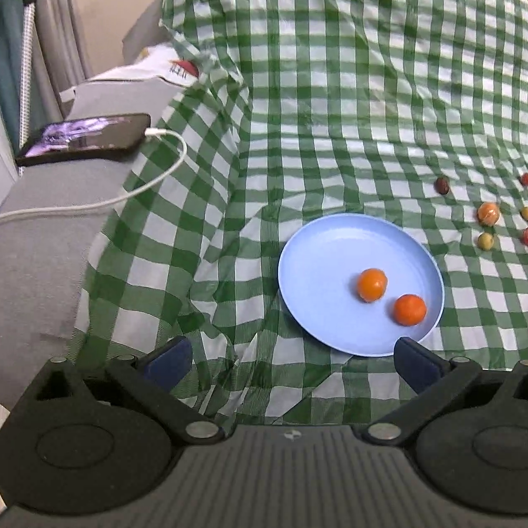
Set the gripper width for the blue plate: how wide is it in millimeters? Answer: roughly 197 mm
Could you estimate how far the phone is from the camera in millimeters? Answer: roughly 260 mm
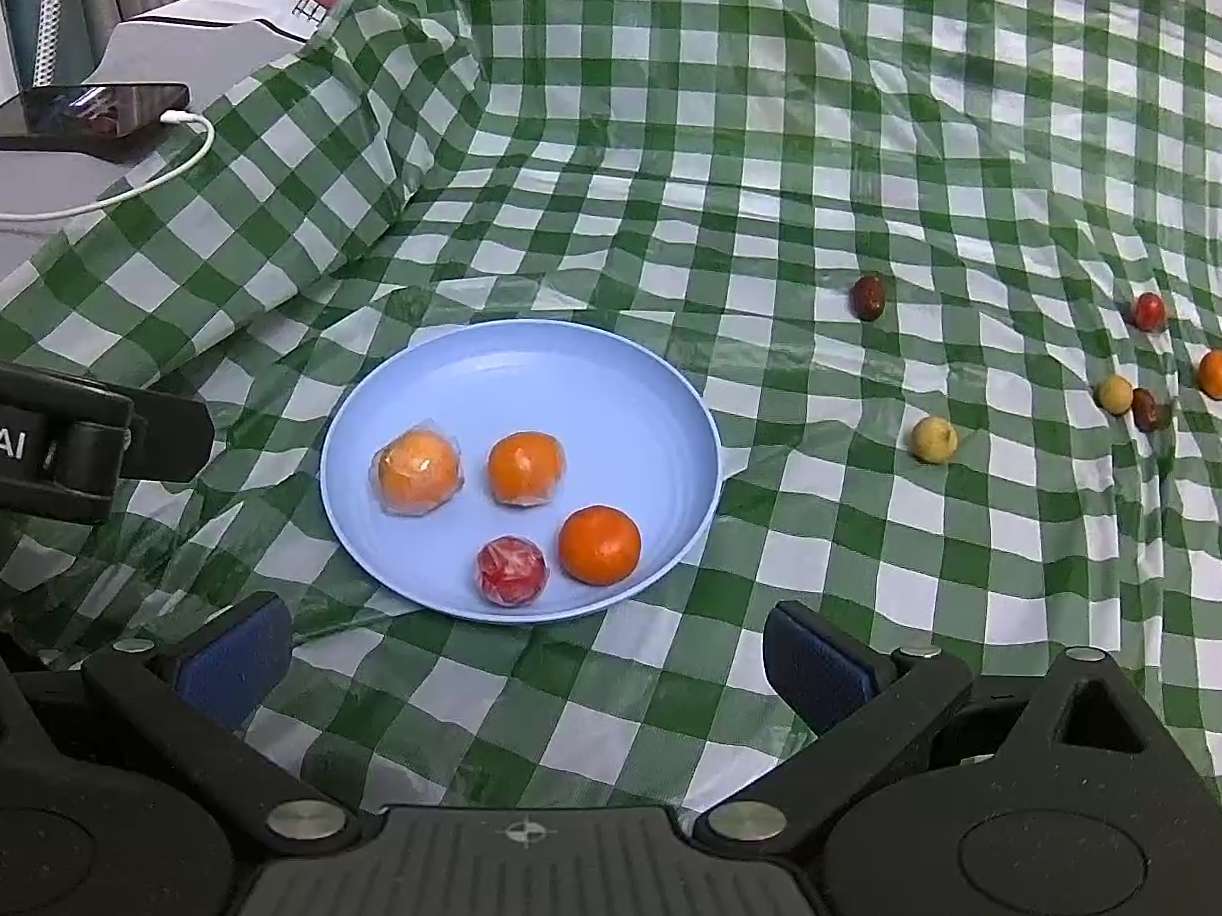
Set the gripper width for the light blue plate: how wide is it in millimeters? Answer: roughly 198 mm
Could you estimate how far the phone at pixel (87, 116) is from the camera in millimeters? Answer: roughly 380 mm
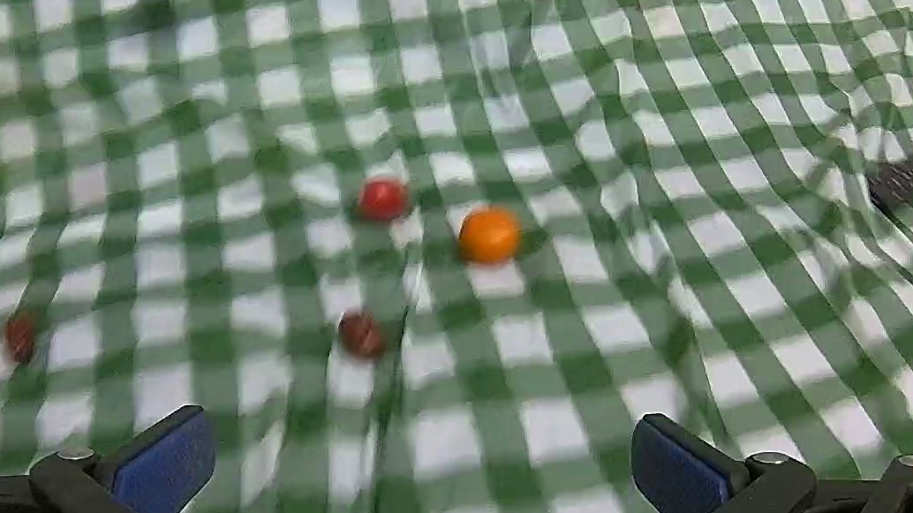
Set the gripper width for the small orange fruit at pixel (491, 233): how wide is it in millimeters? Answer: roughly 40 mm
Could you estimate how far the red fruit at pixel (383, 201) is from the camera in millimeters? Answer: roughly 443 mm
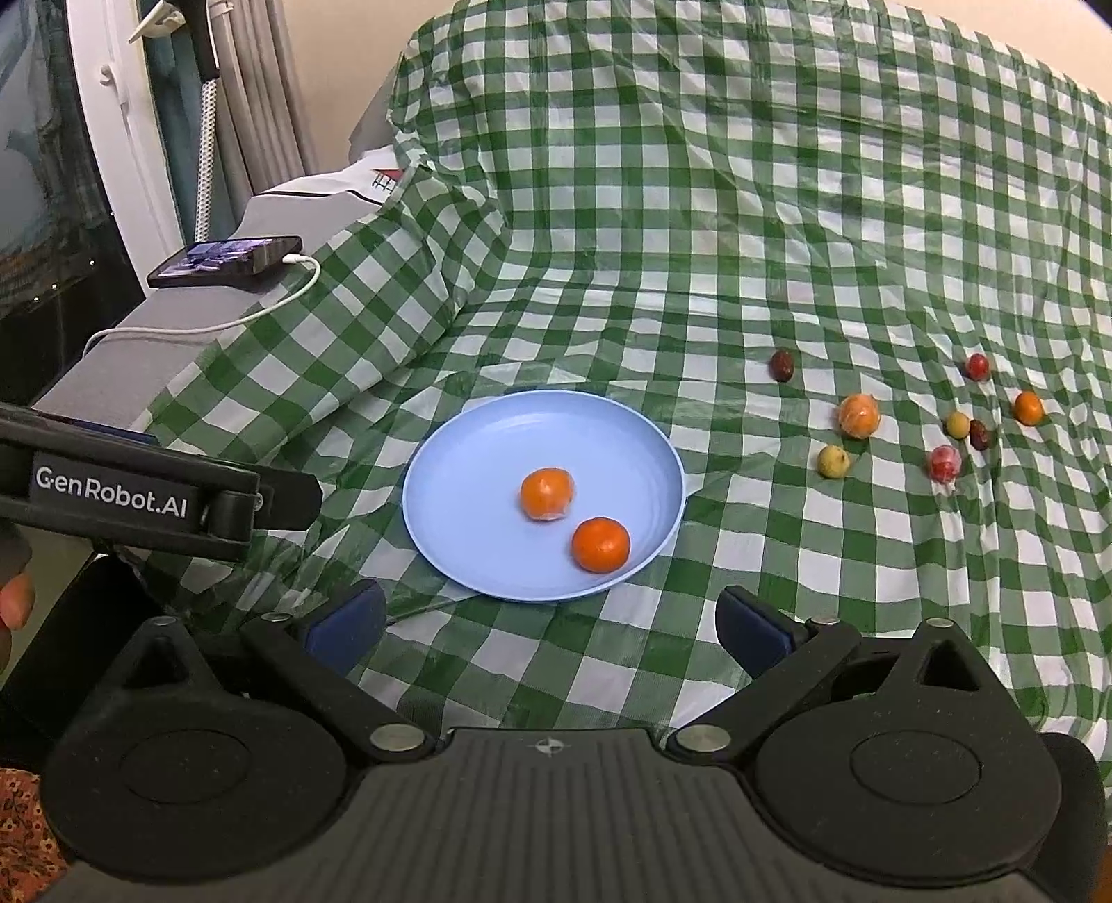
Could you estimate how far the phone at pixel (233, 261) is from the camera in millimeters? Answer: roughly 373 mm
